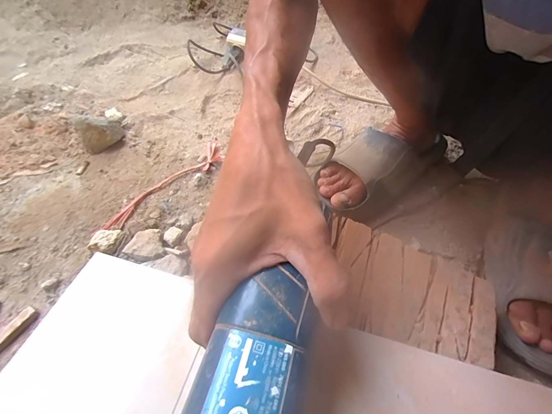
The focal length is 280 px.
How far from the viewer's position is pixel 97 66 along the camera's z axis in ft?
2.310

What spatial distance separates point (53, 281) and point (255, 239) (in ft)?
1.091

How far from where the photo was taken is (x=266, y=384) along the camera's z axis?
5.48 inches

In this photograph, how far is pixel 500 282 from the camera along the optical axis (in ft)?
1.135

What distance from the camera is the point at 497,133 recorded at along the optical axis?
0.295 metres

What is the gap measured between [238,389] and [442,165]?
518 millimetres

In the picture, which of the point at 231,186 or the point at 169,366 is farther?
the point at 169,366

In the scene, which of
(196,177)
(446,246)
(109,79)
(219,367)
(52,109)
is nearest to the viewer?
(219,367)

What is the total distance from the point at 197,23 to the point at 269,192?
905 millimetres

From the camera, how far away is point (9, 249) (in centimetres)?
38.2

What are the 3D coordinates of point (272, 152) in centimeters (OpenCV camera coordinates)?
(-0.2, -3.5, 18.0)

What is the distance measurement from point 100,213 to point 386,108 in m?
0.588

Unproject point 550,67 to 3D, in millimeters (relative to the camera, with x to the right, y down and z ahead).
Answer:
(249, -126, 256)

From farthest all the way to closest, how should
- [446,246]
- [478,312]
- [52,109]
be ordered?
[52,109] → [446,246] → [478,312]

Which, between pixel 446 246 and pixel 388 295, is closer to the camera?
pixel 388 295

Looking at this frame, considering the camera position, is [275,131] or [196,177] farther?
[196,177]

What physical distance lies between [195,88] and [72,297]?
561 mm

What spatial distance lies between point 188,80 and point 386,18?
0.561m

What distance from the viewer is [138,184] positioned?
47.5 cm

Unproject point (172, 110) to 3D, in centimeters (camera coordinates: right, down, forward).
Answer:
(-22.6, -21.0, 61.6)

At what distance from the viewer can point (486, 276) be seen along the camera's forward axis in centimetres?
36.3

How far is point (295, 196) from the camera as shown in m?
0.170

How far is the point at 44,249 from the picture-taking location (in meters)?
0.387
